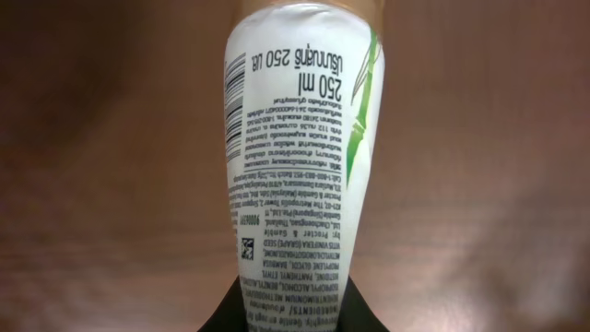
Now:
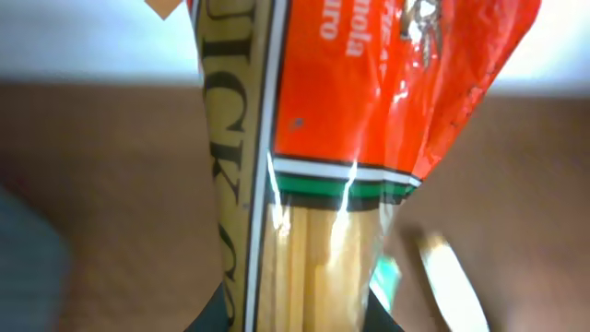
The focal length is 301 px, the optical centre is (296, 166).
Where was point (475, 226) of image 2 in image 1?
out of view
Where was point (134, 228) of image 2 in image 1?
[30, 132]
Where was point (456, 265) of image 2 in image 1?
out of view
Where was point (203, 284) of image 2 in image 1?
[148, 228]
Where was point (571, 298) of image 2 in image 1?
out of view
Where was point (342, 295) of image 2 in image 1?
moved
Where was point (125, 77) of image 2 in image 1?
out of view
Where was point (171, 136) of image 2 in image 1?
out of view
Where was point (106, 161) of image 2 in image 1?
out of view
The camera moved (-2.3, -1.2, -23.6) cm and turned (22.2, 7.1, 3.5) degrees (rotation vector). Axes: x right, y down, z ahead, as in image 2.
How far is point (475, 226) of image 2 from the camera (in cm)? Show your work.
Same point in image 1: out of view, so can't triangulate
Depth ~ 57.5 cm
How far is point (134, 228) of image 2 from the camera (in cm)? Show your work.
Same point in image 1: (30, 132)
Lens distortion: small
With the camera's turn undone = (30, 132) rotated by (-22.2, -7.1, -3.5) degrees = (-58, 276)
Parallax in x = -58 - 134 = -192 px
Pixels from centre = -58 - 296 = -354 px
Depth = (focal length * move right - pixels from centre * move ahead) / parallax = (301 * (-2.3) - (-354) * (-23.6)) / (-192) = (-692.3 - 8354.4) / (-192) = -9046.7 / (-192) = 47.1 cm
